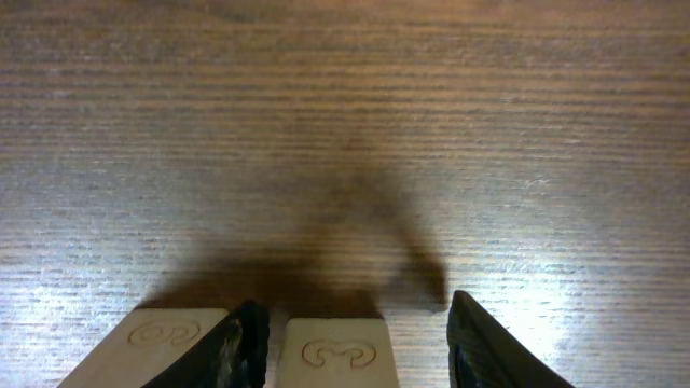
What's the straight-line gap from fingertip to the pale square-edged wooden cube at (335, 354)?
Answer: 1.2 centimeters
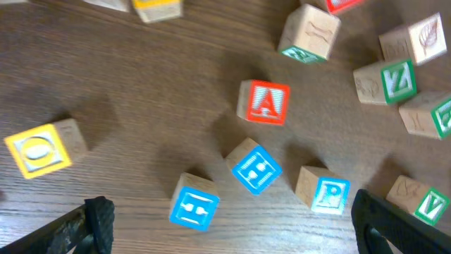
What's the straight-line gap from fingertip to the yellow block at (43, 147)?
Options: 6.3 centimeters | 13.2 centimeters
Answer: 13.2 centimeters
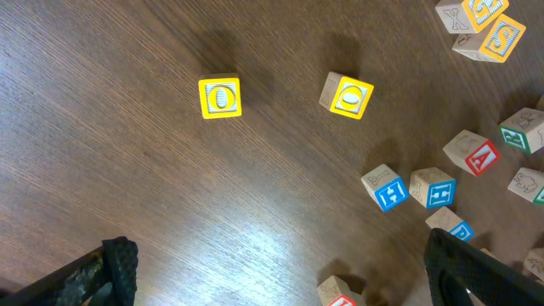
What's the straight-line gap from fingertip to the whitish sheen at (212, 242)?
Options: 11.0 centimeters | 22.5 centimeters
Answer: 22.5 centimeters
